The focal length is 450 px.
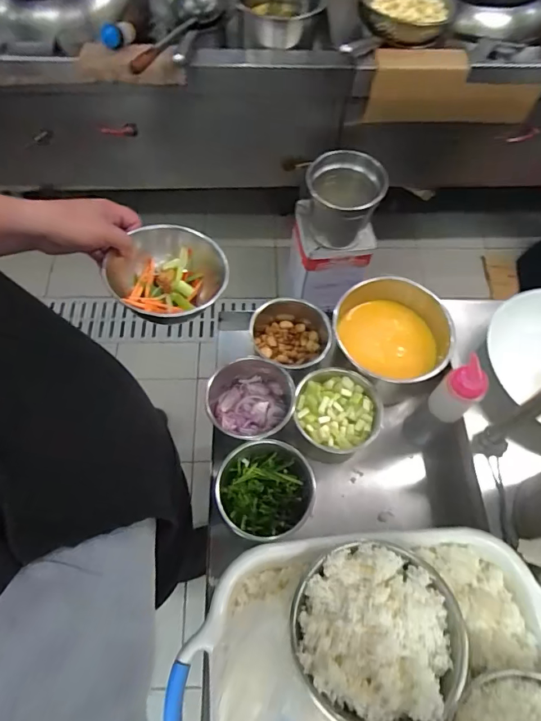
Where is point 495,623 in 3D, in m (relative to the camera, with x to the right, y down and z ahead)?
(0.251, 0.294, 0.501)

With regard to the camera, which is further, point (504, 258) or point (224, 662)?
point (504, 258)

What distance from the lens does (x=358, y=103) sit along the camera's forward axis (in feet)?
4.40

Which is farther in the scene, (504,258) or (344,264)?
(504,258)

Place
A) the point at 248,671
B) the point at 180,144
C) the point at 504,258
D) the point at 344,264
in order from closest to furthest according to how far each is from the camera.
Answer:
the point at 248,671 → the point at 180,144 → the point at 344,264 → the point at 504,258

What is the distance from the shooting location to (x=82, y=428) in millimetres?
503

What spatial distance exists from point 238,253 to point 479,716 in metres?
1.86

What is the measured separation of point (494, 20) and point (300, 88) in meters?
0.68

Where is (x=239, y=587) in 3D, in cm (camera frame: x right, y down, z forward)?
(-3.7, 27.0, 53.3)

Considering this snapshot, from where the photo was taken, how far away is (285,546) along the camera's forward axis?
0.53 metres

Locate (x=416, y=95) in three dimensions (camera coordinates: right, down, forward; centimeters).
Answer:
(42.8, -77.4, 130.8)

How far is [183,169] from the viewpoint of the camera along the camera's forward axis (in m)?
1.56

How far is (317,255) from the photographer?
156.6cm

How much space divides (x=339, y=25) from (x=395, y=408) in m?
1.32

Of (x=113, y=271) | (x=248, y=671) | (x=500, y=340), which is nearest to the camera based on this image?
(x=248, y=671)

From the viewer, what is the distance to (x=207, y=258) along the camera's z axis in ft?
2.11

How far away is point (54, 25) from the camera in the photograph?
1405mm

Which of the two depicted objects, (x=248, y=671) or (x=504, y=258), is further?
(x=504, y=258)

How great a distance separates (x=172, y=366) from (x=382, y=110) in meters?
1.13

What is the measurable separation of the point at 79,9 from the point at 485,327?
155.5 cm

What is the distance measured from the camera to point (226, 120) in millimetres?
1396

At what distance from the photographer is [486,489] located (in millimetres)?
696

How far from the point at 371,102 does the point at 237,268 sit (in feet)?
3.04
